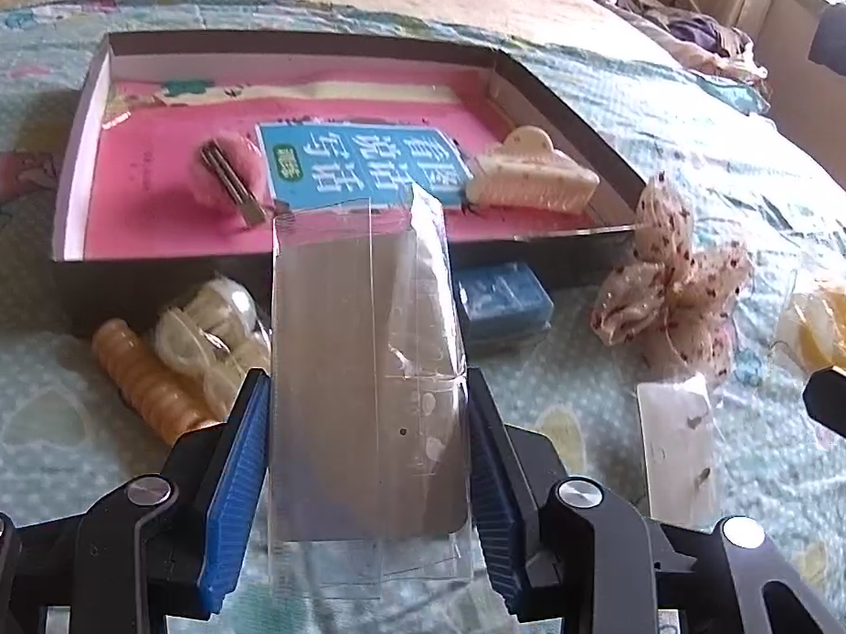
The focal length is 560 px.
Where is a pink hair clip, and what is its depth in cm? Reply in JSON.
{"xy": [230, 177], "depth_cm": 25.2}
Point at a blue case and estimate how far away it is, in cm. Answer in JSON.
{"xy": [500, 301], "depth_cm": 22.1}
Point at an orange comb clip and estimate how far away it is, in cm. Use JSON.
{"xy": [148, 383], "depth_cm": 17.6}
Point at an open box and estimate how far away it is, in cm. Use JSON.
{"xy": [79, 145], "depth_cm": 24.7}
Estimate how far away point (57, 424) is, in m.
0.17
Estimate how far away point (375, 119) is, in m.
0.36
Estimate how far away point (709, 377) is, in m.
0.22
